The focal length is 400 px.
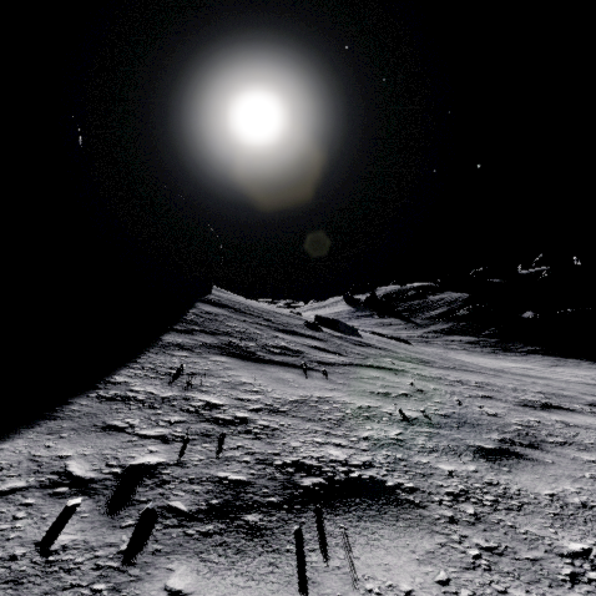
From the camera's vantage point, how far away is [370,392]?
392 cm

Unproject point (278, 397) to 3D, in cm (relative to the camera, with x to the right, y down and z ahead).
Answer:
(-14, 80, 326)

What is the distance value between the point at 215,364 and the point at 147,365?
69 centimetres

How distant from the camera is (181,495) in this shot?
5.22 feet

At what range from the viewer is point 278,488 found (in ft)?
5.69

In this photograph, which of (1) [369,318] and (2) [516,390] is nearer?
(2) [516,390]

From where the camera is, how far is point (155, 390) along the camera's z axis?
2.97 meters

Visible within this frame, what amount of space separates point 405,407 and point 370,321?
4643cm

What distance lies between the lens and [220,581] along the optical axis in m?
1.16

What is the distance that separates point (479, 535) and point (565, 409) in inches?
158

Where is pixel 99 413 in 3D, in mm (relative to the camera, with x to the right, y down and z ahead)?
(-1100, 650, 2383)

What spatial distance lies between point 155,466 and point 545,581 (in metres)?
1.52

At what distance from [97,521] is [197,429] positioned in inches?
37.3

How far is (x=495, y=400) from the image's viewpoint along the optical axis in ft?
14.4

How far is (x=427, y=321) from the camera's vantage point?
4559cm

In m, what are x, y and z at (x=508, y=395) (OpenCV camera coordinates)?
(2.72, 1.28, 4.98)

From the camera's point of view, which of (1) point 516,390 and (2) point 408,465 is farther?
(1) point 516,390

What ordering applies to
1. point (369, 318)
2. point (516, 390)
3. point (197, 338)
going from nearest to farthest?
point (197, 338) < point (516, 390) < point (369, 318)

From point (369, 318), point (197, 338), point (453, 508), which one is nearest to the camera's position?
point (453, 508)

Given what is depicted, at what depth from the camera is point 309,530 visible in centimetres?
145

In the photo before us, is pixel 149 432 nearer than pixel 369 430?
Yes

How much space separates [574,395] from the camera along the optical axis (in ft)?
21.1

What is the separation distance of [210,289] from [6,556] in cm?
957
